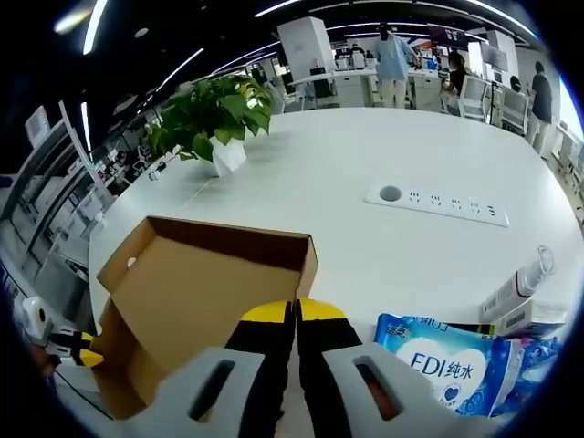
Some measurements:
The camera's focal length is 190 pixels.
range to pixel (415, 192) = 11.9 inches
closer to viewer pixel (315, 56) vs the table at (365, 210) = The table at (365, 210)
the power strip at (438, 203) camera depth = 10.6 inches
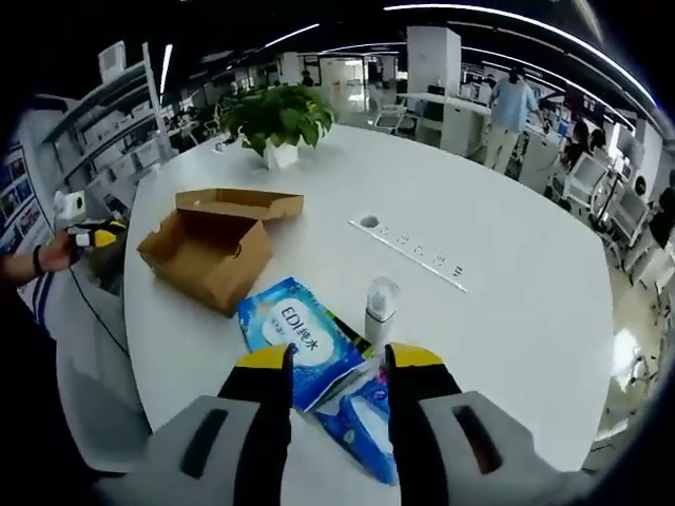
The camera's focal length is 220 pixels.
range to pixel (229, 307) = 12.7 inches
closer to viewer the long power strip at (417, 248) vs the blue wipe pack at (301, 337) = The blue wipe pack
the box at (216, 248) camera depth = 17.9 inches
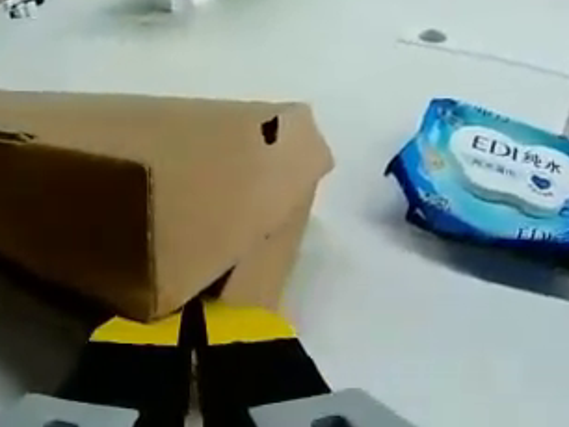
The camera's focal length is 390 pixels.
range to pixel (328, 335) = 8.6 inches
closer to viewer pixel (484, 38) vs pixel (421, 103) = Pixel (421, 103)
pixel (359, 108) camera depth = 14.4 inches
